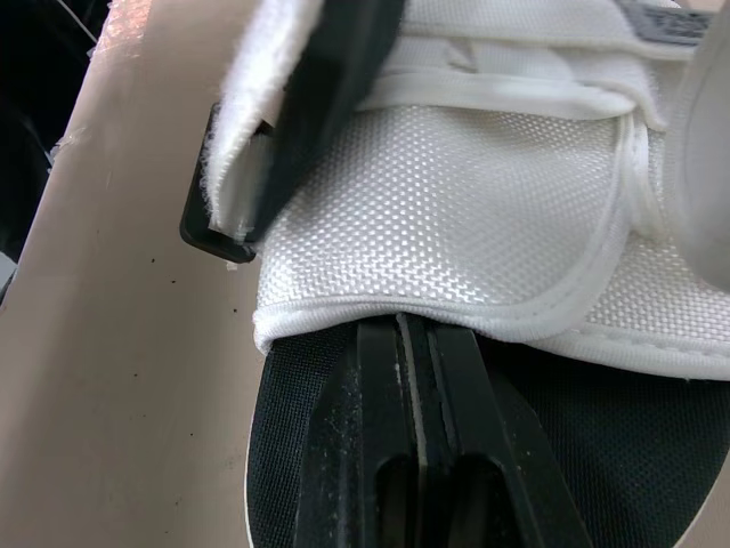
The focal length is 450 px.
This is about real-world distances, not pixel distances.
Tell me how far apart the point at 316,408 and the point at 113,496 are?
0.077m

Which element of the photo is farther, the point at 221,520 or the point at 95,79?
the point at 95,79

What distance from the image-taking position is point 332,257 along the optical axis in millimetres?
78

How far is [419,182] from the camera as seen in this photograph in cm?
8.0

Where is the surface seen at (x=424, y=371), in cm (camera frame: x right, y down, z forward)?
(0.9, 1.4, 6.5)

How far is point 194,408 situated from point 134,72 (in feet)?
0.500

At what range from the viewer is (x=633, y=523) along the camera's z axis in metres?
0.077

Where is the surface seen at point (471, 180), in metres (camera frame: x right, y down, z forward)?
(0.019, -0.017, 0.082)

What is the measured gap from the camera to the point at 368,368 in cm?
6.5

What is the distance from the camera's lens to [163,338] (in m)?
0.128

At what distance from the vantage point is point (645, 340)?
0.255ft

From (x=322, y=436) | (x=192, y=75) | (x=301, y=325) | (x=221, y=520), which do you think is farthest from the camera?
(x=192, y=75)

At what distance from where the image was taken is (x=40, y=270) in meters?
0.148

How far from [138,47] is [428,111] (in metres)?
0.174

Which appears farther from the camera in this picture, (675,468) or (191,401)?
(191,401)

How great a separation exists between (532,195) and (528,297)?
0.020 m

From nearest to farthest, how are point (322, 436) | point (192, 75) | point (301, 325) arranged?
point (322, 436)
point (301, 325)
point (192, 75)

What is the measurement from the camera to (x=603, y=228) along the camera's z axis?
83 mm

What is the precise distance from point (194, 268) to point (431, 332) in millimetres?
92

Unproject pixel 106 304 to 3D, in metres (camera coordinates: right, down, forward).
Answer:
(-0.080, 0.009, 0.137)

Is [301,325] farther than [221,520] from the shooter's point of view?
No

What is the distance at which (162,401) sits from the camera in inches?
4.69

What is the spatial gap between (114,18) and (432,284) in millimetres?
230
